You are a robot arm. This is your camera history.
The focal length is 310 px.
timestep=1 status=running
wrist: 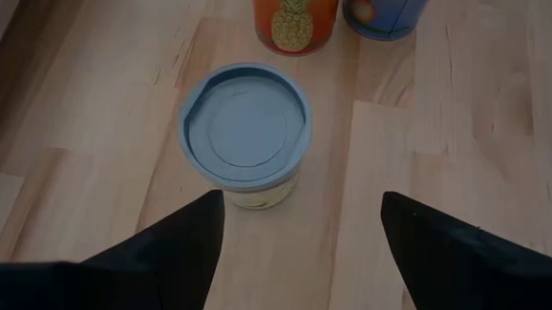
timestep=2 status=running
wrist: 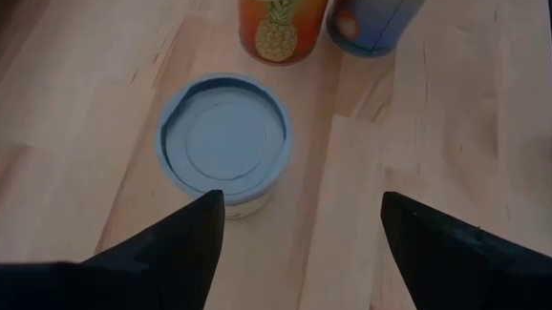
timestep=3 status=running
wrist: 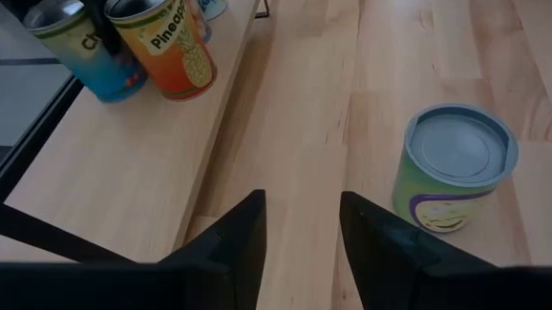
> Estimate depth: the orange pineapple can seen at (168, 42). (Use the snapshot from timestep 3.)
About 280 millimeters.
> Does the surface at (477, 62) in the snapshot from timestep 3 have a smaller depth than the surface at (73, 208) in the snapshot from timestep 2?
No.
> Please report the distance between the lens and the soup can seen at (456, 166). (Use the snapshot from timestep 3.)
About 194 millimeters.
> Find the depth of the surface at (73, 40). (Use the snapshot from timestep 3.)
About 283 millimeters.
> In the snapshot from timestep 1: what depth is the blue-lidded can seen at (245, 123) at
About 159 millimeters.
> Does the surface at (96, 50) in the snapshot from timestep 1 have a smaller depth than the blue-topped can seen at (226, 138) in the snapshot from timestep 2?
No.
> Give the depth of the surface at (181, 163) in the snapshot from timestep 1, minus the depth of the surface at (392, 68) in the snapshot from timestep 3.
-125 millimeters.
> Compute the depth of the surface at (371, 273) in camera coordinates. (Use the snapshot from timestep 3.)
About 80 millimeters.
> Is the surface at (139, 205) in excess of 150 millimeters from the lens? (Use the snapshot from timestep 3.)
Yes.
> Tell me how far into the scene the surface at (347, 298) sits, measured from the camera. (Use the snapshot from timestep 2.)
About 208 millimeters.
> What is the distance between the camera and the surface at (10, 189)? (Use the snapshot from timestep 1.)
About 228 millimeters.
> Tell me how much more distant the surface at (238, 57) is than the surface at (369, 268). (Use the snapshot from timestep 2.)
About 43 millimeters.
